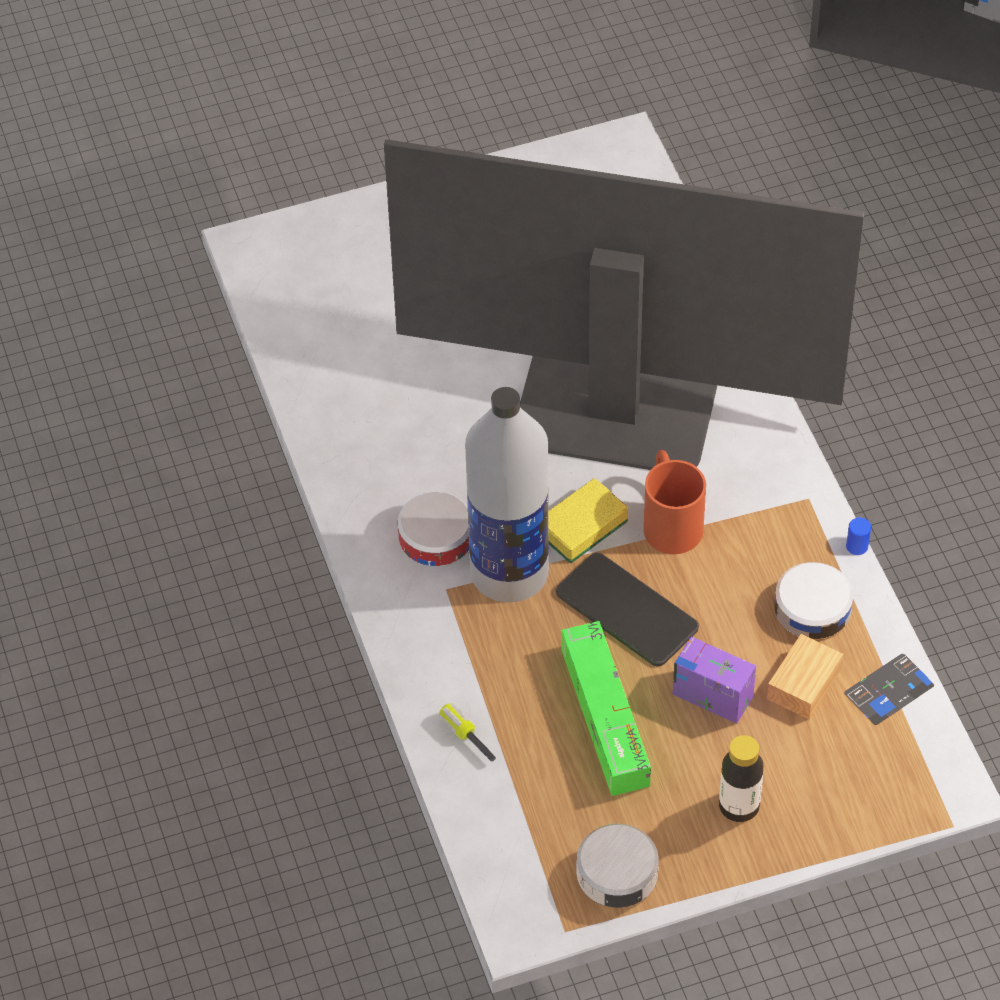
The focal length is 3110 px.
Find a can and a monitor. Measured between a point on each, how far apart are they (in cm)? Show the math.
Can: pixel (813, 600), depth: about 341.1 cm
Monitor: pixel (621, 292), depth: about 340.8 cm
Difference across the image: about 39.8 cm
Depth difference = 341.1 - 340.8 = 0.3 cm
Distance = sqrt(difference across the image^2 + depth difference^2) = sqrt(39.8^2 + 0.3^2) = 39.8 cm
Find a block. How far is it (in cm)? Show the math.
Pixel: (805, 676)
Edges: (785, 707), (824, 646)
Apparent size = sqrt((824 - 785)^2 + (707 - 646)^2) = 72 px
True size: about 8.1 cm
Distance = focal length * true size / apparent size = 3110 * 8.1 / 72 = 349.9 cm
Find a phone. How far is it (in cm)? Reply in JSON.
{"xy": [627, 609], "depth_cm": 344.1}
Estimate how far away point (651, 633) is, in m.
3.42
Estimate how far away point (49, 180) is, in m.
4.99
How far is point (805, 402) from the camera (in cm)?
469.6
